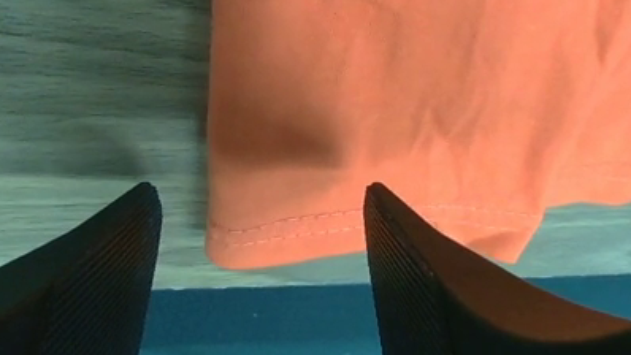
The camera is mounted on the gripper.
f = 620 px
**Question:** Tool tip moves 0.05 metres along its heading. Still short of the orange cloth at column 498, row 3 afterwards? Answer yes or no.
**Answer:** no

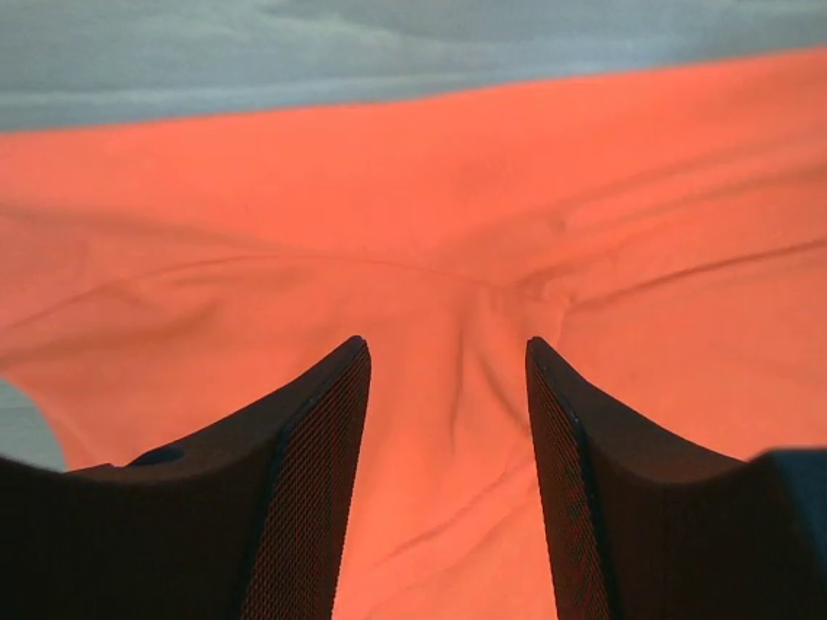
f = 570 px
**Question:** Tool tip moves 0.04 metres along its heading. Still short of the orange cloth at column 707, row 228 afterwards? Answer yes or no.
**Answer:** yes

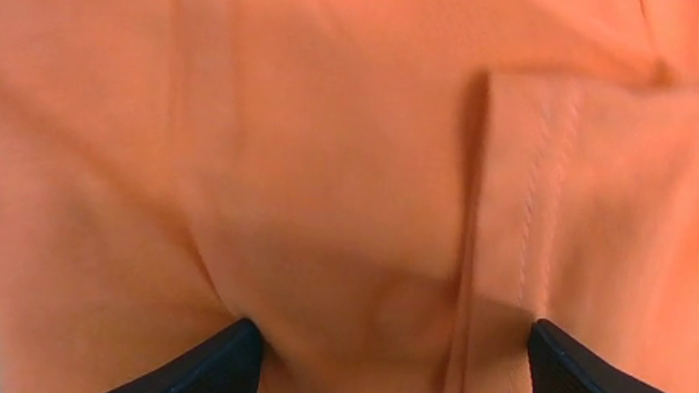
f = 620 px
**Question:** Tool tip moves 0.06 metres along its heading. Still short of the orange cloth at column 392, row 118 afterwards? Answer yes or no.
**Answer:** no

